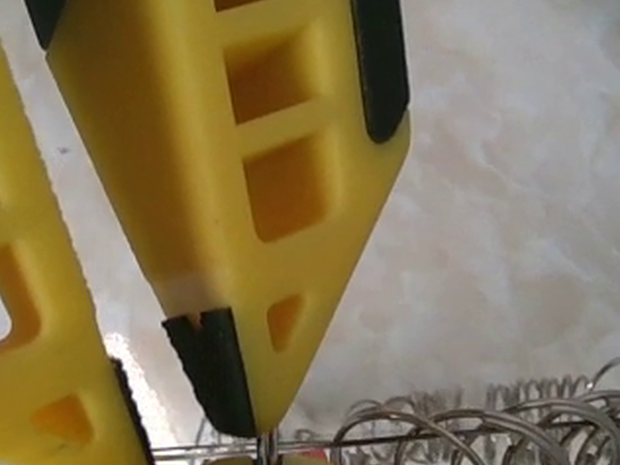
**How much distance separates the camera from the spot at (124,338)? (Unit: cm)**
31.0 centimeters or so.

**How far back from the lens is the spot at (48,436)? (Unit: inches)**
I'd estimate 2.8 inches.

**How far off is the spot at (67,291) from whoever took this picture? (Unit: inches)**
Approximately 2.7 inches.

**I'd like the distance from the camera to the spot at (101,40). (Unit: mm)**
86 millimeters.

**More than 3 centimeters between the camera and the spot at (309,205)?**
Yes.

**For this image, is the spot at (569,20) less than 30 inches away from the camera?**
Yes.

